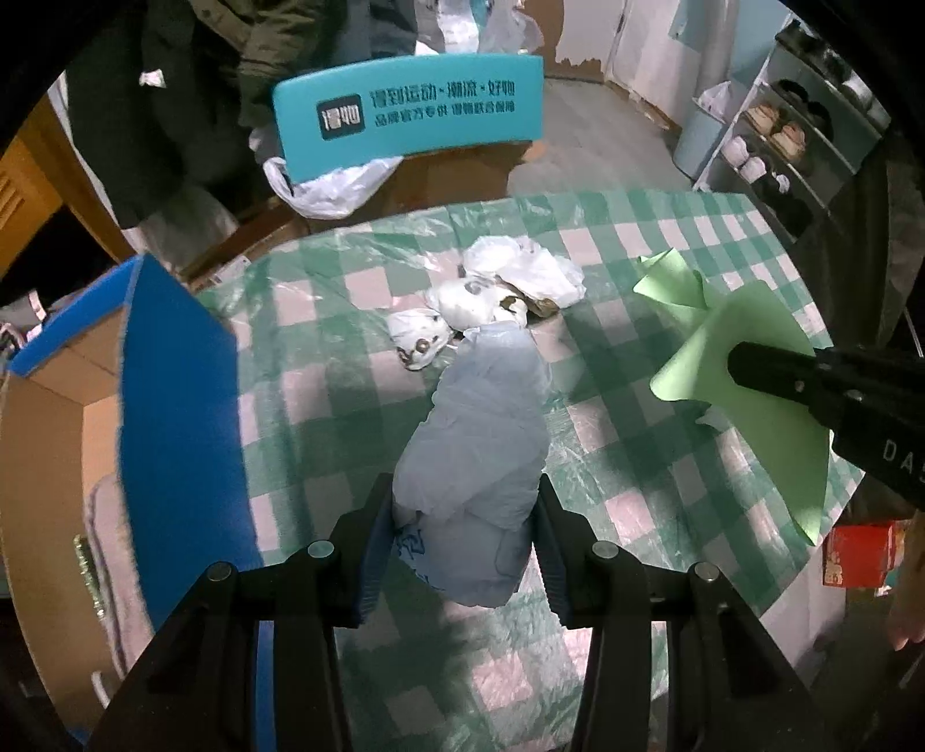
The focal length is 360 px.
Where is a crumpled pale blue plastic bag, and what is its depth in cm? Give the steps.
Pixel: (480, 440)
Opposite edges: (404, 448), (541, 474)
Apparent size = sqrt((541 - 404)^2 + (474 - 448)^2) = 139 px
Real size: about 4.2 cm
Depth = focal length * real size / apparent size = 360 * 4.2 / 139 = 10.9 cm
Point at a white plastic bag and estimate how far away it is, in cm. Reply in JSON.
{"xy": [330, 188], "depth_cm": 35.3}
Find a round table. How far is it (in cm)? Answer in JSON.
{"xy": [648, 232], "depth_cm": 28.1}
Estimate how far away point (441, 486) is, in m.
0.093
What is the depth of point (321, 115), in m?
0.289
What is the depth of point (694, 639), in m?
0.045
